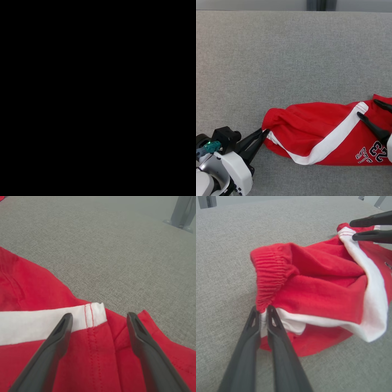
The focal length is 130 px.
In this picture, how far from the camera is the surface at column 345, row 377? 151 mm.
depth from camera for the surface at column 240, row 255 190 mm.
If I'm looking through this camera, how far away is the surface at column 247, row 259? 189 mm.
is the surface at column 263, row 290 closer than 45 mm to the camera No.
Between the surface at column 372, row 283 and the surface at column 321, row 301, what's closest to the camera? The surface at column 321, row 301.
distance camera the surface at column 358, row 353 171 mm.
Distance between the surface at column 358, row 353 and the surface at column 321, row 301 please 104 mm.
